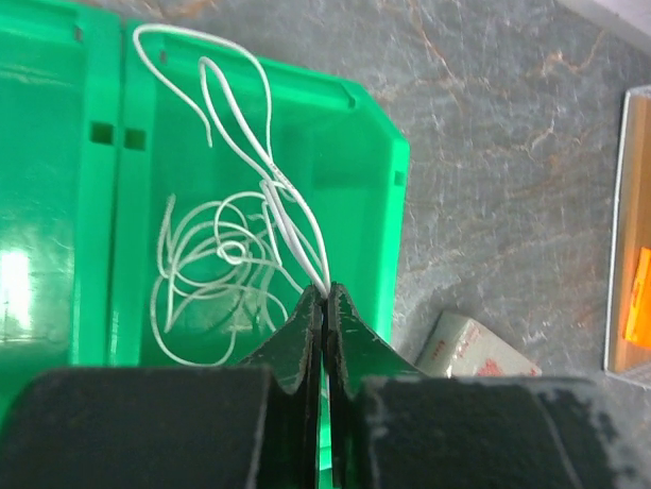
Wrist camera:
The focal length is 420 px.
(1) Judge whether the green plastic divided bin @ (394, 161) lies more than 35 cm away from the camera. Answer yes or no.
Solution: no
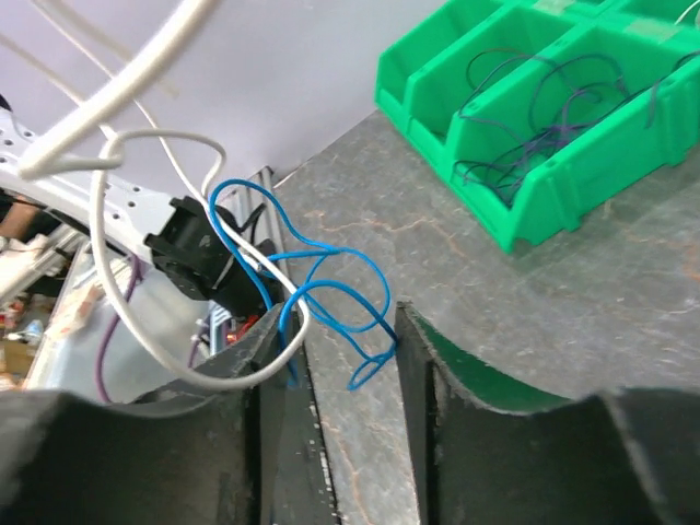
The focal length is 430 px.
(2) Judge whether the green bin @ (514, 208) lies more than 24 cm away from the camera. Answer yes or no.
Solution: yes
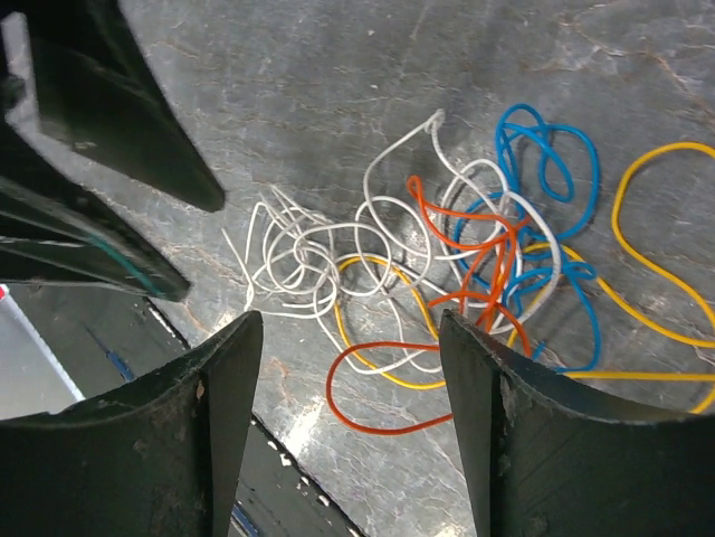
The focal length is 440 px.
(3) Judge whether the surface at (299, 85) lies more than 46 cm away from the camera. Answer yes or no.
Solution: no
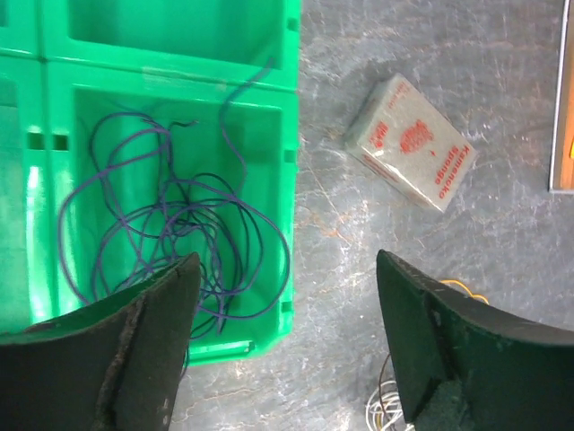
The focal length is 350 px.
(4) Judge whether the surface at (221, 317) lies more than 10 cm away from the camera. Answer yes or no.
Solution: yes
